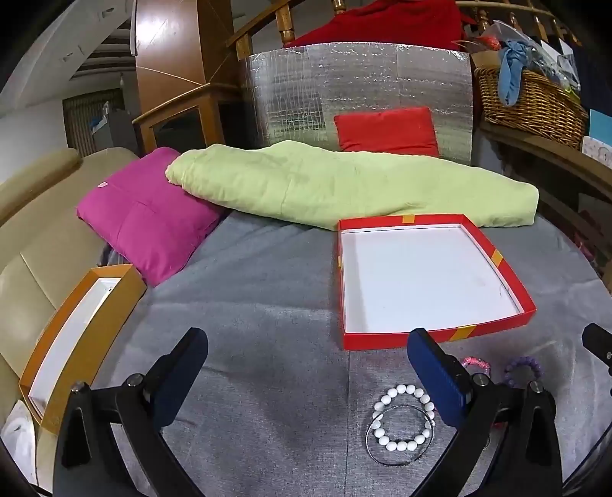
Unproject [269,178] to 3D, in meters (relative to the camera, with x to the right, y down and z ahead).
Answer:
(-0.070, -0.164, 0.437)

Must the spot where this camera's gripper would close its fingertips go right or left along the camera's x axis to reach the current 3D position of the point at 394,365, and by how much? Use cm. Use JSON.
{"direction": "right", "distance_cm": 9.3}

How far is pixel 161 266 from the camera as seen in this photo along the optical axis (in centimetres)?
39.6

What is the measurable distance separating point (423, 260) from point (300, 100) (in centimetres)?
86.0

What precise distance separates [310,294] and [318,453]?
21.0 cm

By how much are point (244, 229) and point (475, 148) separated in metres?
1.072

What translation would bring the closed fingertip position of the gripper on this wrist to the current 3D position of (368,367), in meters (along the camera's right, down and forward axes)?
(0.066, 0.074, 0.090)

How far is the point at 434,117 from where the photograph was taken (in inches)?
29.18

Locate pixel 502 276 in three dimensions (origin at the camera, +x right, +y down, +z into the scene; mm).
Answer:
(305, 22, 268)

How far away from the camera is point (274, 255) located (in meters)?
0.412

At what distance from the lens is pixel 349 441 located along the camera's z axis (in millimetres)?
161

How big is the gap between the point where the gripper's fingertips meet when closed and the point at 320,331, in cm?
14.9

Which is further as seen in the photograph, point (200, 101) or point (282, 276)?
point (200, 101)

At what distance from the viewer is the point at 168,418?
0.056m

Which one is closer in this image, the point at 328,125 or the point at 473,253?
the point at 473,253

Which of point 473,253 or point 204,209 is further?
point 204,209

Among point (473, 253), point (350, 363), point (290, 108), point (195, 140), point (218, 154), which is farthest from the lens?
point (290, 108)

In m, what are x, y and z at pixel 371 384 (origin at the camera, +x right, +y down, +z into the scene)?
(0.065, 0.121, 0.204)

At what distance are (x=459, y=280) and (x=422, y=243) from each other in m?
0.105

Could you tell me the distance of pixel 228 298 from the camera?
334 mm

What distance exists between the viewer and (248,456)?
155mm

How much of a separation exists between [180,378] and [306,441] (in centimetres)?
15.7

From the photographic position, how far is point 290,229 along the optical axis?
0.474 m

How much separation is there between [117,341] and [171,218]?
0.908 ft

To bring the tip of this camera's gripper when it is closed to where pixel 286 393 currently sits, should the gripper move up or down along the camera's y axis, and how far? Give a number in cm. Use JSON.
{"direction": "down", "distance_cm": 9.6}

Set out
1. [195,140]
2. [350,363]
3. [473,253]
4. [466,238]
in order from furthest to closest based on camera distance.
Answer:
[195,140] → [466,238] → [473,253] → [350,363]

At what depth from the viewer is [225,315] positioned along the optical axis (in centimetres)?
30.6
